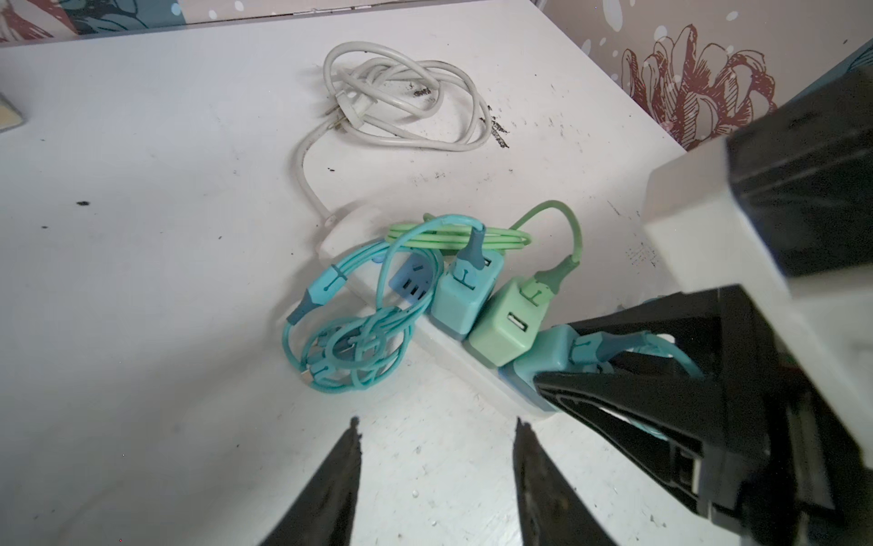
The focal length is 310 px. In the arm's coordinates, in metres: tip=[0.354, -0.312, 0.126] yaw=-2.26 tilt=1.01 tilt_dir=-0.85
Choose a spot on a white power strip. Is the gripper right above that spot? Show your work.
White power strip: at (362, 226)
Spot straight below the gripper: (384, 450)
Error right in the picture ≈ -0.031 m
Error up in the picture ≈ 0.132 m
Picture right, in the arm's axes = (cos(yaw), sin(yaw)) = (cos(-2.26), sin(-2.26)) = (-0.636, -0.772)
Picture up, in the arm's axes = (-sin(yaw), cos(yaw)) = (0.772, -0.636)
Move = error right * picture right + error up * picture up = -0.031 * (-0.636, -0.772) + 0.132 * (0.772, -0.636) = (0.122, -0.060) m
New position = tip + move = (0.354, -0.312) + (0.122, -0.060) = (0.476, -0.372) m
Length of the move = sqrt(0.122^2 + (-0.060)^2) = 0.136 m
Lined up (within 0.02 m)? 0.136 >= 0.02, so no
